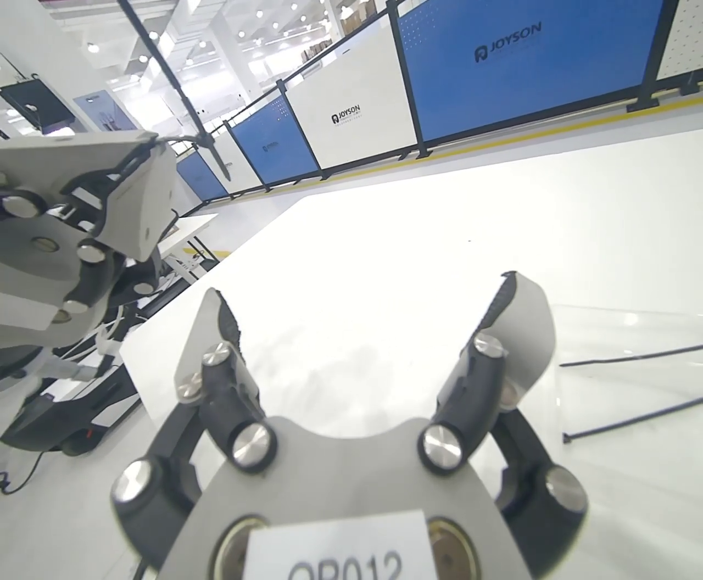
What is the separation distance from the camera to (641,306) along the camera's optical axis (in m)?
0.184

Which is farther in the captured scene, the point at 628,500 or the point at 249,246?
the point at 249,246

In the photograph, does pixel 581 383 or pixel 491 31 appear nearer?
pixel 581 383

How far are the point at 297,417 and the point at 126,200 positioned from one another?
213 mm

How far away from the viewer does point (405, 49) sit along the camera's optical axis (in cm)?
155.0

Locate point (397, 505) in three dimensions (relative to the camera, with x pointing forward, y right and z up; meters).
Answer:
(0.049, 0.006, -0.047)

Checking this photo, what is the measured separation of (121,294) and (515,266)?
314mm

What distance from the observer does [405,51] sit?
156.3 cm

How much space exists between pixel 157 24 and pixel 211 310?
5.692m

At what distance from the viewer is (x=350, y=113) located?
2094 mm

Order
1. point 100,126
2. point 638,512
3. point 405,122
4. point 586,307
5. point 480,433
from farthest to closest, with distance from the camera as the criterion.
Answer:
point 100,126, point 405,122, point 586,307, point 638,512, point 480,433

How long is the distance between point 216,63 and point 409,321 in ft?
18.352

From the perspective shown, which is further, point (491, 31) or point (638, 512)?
point (491, 31)

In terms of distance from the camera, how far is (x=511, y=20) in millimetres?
1149

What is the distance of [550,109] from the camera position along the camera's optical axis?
1292 mm

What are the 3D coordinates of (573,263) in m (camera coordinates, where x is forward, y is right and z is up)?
(0.233, 0.195, 0.008)

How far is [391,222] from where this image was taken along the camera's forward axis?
42.0 cm

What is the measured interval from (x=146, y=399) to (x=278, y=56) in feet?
17.756

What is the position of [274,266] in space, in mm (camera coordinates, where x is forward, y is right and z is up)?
(456, -176, 10)

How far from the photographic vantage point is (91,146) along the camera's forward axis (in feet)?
0.294

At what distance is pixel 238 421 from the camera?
2.47 inches

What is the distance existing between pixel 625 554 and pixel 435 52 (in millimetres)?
1985

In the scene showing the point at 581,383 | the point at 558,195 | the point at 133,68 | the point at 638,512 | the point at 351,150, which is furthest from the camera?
the point at 133,68
